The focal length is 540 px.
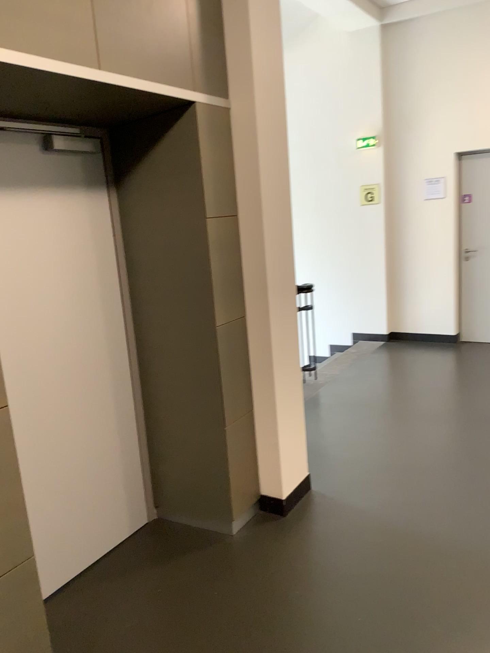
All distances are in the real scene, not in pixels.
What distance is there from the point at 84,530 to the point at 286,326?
138 cm

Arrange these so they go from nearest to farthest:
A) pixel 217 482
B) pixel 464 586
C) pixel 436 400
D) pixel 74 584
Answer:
pixel 464 586
pixel 74 584
pixel 217 482
pixel 436 400

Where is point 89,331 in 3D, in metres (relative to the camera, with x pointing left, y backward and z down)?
(0.72, -2.52, 0.06)

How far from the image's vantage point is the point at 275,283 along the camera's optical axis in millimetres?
2752

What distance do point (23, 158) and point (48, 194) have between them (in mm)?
176

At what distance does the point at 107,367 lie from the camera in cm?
262

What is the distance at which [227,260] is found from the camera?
256cm

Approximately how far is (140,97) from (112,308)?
0.99 meters

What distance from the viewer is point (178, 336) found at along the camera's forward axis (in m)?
2.67

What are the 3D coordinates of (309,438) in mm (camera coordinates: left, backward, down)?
(-453, -3783, 833)

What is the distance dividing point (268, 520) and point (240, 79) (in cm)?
218

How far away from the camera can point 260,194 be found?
2.61 metres

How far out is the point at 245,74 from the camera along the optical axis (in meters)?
2.47

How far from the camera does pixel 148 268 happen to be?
2664 mm

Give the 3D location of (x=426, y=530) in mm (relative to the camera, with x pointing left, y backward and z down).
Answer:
(-887, -2641, 1029)

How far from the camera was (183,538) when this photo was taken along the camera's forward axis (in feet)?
9.02

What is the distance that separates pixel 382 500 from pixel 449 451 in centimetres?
73

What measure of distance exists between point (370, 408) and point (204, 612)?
7.83 feet

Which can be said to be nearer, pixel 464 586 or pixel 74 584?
pixel 464 586

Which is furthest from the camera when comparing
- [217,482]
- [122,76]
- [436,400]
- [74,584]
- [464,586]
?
[436,400]

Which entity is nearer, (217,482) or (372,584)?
(372,584)

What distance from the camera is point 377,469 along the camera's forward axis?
129 inches
